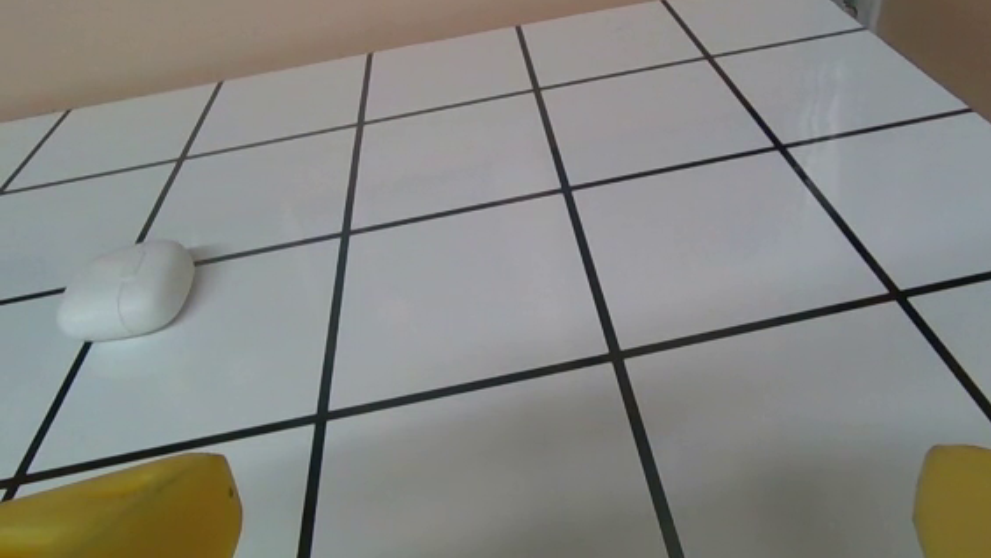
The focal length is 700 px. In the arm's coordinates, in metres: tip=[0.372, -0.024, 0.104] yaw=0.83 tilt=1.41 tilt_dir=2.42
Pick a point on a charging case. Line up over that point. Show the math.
Charging case: pixel (127, 288)
Spot straight below the gripper: below the image
Gap right in the image ≈ -0.180 m
Gap up in the image ≈ 0.145 m
Image right, in the arm's axes = (cos(yaw), sin(yaw)) = (cos(0.83), sin(0.83)) = (0.675, 0.738)
Image up, in the arm's axes = (-sin(yaw), cos(yaw)) = (-0.738, 0.675)
Move = gap right * image right + gap up * image up = -0.180 * (0.675, 0.738) + 0.145 * (-0.738, 0.675) = (-0.229, -0.035) m
New position = tip + move = (0.372, -0.024) + (-0.229, -0.035) = (0.143, -0.059) m
Length of the move = sqrt((-0.229)^2 + (-0.035)^2) = 0.232 m
Lined up before the move (within 0.02 m)? 0.232 >= 0.02, so no
